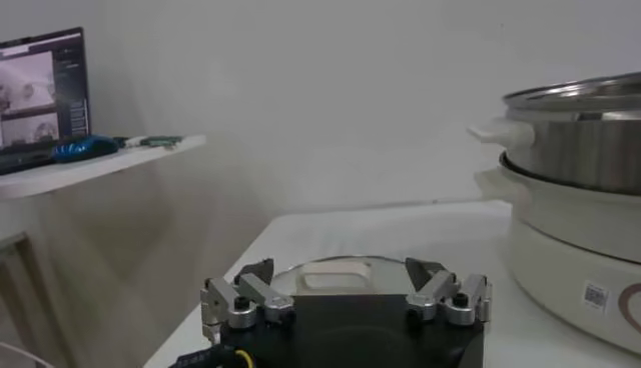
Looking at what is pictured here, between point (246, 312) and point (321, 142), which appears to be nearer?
point (246, 312)

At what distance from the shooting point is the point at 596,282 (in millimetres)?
275

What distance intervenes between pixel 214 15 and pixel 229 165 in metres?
0.316

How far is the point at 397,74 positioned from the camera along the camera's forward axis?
63.7 centimetres

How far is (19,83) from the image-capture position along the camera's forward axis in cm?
70.4

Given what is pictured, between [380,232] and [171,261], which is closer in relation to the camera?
[380,232]

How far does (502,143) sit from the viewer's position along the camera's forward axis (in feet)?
1.043

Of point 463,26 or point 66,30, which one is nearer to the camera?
point 463,26

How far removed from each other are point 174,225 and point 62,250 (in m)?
0.396

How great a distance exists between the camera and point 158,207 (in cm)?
83.1

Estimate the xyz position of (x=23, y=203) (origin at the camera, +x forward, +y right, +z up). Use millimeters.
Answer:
(920, -848, -46)

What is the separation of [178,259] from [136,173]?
245 millimetres

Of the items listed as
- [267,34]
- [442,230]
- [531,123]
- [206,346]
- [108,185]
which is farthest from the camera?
[108,185]

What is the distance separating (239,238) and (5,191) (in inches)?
19.77

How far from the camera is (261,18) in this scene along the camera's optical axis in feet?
2.156

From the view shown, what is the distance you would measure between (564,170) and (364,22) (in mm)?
472

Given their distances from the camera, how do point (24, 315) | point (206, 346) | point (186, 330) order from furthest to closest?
point (24, 315) > point (186, 330) > point (206, 346)

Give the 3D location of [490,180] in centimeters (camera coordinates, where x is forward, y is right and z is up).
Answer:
(36.5, 18.6, 0.7)

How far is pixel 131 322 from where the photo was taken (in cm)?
96.3

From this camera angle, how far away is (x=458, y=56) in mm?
607

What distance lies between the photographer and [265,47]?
671mm

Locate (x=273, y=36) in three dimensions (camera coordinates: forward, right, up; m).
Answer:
(0.662, -0.101, 0.304)

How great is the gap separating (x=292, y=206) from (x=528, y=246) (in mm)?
504
